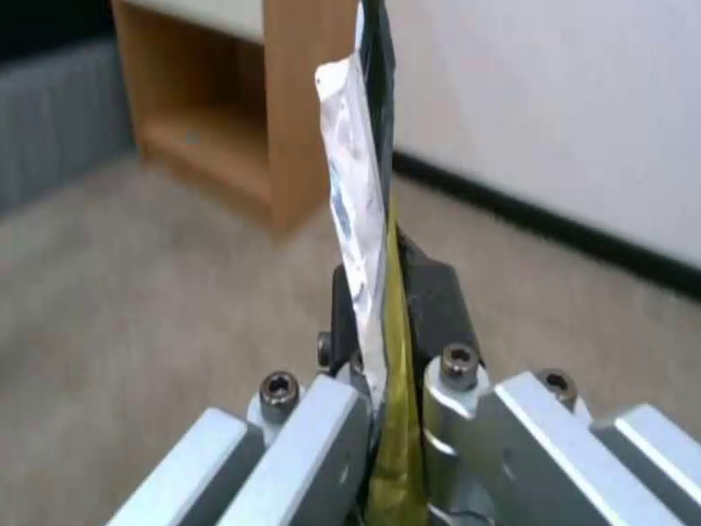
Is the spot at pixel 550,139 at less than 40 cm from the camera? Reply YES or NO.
NO
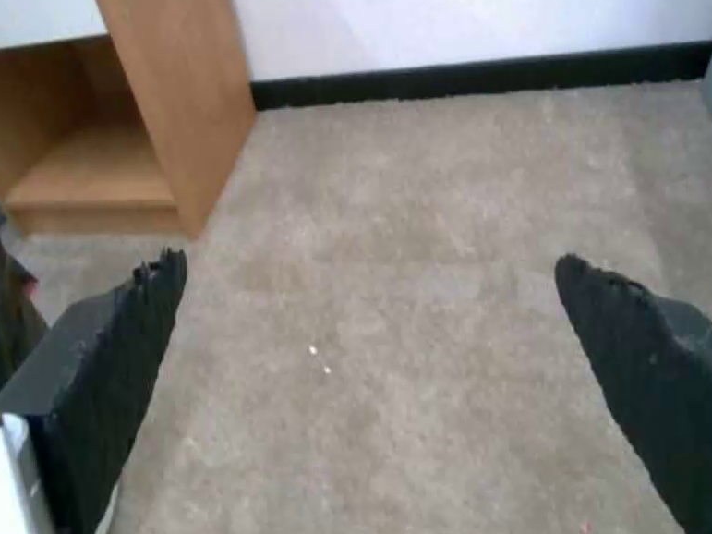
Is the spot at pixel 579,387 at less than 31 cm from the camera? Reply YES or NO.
NO
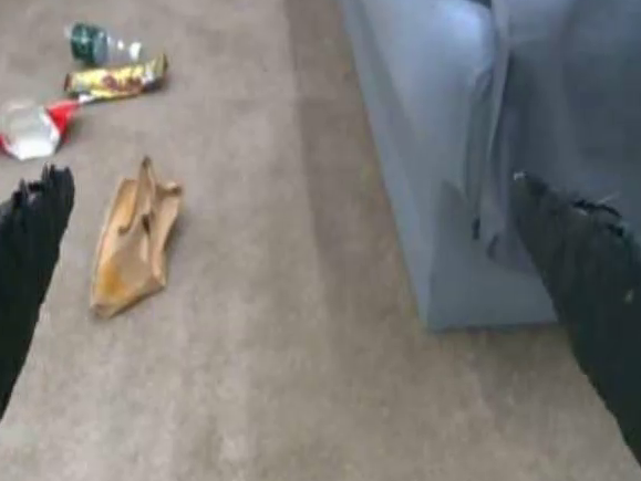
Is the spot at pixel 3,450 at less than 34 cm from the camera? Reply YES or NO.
NO
